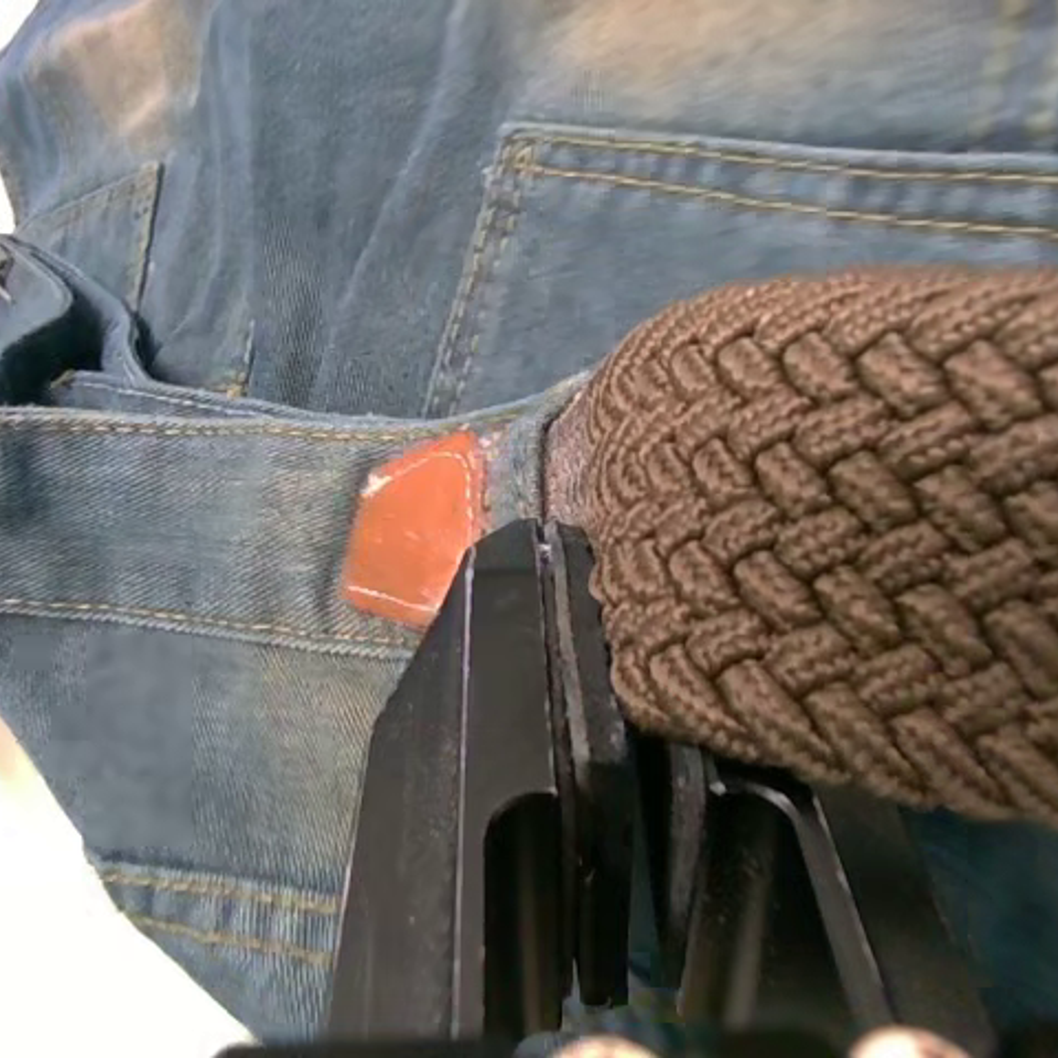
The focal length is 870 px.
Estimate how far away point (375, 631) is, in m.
0.132
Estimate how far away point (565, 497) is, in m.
0.092
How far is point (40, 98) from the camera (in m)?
0.307
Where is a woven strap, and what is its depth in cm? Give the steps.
Location: (920, 523)
Edge pixels: (903, 274), (903, 801)
Apparent size = 801 − 274 = 527 px
Real size ≈ 3.7 cm
Distance = focal length × real size ÷ apparent size = 870 × 3.7 ÷ 527 = 6.1 cm
